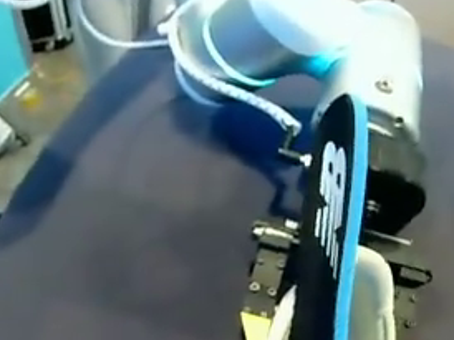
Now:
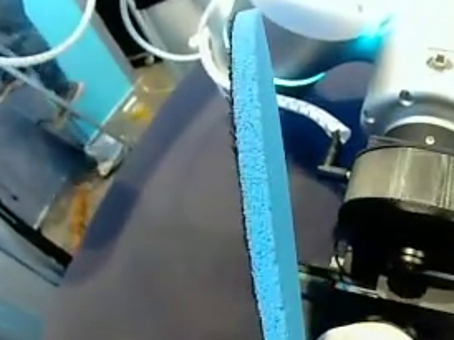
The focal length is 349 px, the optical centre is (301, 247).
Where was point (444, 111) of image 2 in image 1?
[383, 122]
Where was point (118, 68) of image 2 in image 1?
[19, 50]
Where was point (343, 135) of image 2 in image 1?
[296, 129]
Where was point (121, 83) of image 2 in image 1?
[19, 66]
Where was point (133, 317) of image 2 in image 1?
[72, 279]
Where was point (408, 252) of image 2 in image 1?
[371, 205]
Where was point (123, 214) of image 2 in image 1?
[56, 181]
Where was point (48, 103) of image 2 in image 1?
out of view
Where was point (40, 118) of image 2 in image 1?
out of view
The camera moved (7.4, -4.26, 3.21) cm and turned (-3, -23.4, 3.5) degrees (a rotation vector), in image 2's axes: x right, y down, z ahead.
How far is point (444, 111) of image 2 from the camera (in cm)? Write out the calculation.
In image 1: (383, 122)
Lens distortion: too large to triangulate
Estimated depth ≈ 17.5 cm
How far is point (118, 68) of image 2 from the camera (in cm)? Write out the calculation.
In image 1: (19, 50)
Lens distortion: too large to triangulate
Estimated depth ≈ 206.1 cm
